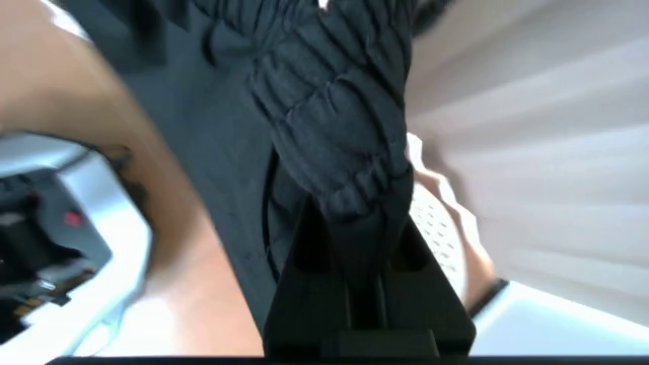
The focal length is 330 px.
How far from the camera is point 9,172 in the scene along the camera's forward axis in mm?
744

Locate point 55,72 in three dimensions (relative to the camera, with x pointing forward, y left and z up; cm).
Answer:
(96.5, 81.0, 33.9)

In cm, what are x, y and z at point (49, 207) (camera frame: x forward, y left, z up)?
(73.9, 63.2, -5.4)

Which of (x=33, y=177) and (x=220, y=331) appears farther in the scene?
(x=220, y=331)

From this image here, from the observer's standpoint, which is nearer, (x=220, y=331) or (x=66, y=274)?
(x=66, y=274)

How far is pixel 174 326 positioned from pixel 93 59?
88.6 centimetres

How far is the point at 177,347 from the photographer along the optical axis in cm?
103.8

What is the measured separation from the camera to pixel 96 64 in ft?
3.28

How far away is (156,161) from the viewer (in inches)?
40.95

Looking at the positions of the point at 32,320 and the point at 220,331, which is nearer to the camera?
the point at 32,320

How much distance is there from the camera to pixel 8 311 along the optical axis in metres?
0.72

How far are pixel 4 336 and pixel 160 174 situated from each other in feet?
1.73

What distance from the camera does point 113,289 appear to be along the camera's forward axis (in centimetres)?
77.2

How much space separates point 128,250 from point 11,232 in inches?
9.93

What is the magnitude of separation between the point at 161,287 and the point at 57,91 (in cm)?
67.8

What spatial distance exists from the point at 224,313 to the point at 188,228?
31.2 cm

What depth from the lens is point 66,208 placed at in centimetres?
74.5

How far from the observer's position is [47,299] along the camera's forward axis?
763 mm

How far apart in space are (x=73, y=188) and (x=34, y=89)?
0.45 m

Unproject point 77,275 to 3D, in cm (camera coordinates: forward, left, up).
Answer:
(78.5, 60.1, -22.4)

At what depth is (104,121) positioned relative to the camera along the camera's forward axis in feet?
3.28
